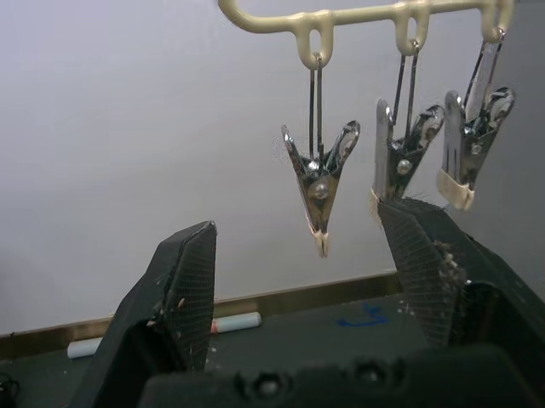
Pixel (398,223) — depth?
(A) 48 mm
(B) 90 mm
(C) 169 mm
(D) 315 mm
B
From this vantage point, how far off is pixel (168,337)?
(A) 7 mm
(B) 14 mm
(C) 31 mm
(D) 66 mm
D
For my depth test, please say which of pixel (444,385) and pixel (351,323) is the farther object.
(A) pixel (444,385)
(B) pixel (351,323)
B
